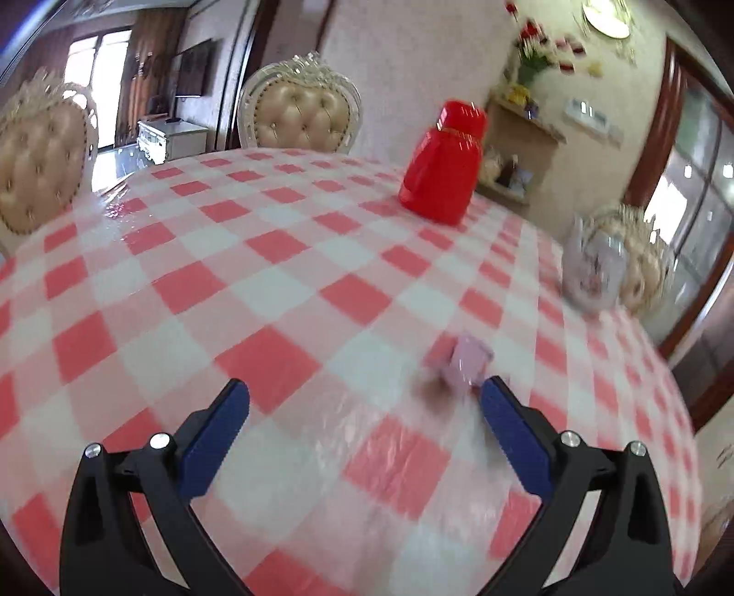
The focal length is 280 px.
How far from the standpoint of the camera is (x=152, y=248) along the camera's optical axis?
0.762 feet

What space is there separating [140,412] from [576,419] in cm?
37.4

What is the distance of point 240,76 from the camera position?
1595 millimetres

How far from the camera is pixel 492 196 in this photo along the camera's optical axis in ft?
3.663

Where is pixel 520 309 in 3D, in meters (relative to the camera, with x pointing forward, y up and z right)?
(0.344, -0.011, 0.209)

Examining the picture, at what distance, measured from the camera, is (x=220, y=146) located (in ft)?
6.867

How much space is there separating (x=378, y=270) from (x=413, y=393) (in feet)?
0.503

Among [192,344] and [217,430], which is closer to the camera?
[217,430]

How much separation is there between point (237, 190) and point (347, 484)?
415 mm

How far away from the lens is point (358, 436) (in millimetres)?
162

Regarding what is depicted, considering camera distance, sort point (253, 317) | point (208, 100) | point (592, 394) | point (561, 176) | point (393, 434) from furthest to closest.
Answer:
point (208, 100), point (561, 176), point (592, 394), point (253, 317), point (393, 434)

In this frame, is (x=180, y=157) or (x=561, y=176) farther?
(x=180, y=157)

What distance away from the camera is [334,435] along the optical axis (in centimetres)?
15.8

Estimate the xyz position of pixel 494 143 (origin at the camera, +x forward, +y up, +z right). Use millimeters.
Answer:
(1046, 720, 585)

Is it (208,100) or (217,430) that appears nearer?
(217,430)

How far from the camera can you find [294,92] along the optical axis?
0.862 metres

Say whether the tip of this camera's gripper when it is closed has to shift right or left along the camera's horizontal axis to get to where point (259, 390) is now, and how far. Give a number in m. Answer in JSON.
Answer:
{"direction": "left", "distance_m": 0.068}

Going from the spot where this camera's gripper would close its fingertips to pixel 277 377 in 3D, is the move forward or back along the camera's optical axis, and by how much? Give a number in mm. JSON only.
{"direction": "forward", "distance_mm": 47}

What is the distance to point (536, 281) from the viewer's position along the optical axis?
1.452 feet

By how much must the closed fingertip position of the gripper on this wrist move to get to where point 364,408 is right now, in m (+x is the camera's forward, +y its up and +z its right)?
(0.049, -0.036, -0.001)

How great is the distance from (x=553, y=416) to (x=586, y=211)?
1.286m

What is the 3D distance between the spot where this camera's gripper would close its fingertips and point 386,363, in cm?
8.6

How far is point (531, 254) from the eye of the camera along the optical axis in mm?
550

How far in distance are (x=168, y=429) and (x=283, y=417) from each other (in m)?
0.074

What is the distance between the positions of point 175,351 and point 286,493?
0.396 feet

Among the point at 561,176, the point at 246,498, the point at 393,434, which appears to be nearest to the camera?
the point at 246,498

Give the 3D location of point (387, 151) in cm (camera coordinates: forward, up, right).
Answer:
(117.5, 69.4, 10.0)
